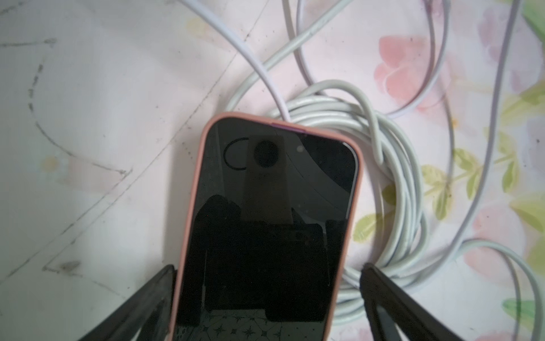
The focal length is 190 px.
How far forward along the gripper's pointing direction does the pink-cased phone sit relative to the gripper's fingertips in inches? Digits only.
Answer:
0.8
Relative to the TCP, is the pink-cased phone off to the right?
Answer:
Yes
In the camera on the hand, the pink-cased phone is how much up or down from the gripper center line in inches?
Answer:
up by 2.4
